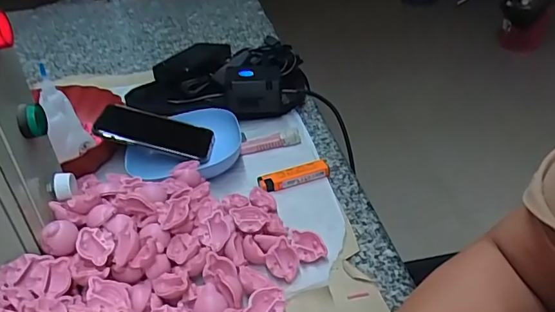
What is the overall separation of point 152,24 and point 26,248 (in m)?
0.913

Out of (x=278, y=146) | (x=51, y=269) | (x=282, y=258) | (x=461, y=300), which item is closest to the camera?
(x=461, y=300)

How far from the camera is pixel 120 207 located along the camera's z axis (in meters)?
0.440

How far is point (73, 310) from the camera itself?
33.2 centimetres

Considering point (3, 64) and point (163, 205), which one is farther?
point (163, 205)

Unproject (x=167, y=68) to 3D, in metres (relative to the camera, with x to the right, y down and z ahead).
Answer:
(-0.190, -0.150, 0.809)

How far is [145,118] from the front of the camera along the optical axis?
0.609 m

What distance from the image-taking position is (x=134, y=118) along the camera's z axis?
1.987ft

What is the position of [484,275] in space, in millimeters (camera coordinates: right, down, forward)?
(139, 80, 315)

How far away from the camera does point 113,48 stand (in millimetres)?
1030

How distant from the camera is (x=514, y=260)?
313 millimetres

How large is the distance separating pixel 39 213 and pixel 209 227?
0.143m

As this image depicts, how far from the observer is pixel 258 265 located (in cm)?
43.1

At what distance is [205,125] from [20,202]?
282 millimetres

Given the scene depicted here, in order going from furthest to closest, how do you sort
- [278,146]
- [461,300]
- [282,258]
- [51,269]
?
[278,146], [282,258], [51,269], [461,300]

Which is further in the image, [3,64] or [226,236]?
[226,236]

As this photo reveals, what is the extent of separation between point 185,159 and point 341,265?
0.243 m

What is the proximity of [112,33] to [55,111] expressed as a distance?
631 millimetres

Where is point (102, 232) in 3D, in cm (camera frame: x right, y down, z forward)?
(-14.6, 6.4, 39.3)

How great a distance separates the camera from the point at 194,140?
24.97 inches

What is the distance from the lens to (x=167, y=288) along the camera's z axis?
1.282 feet

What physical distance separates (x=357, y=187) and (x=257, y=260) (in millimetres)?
155

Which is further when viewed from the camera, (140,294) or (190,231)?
(190,231)
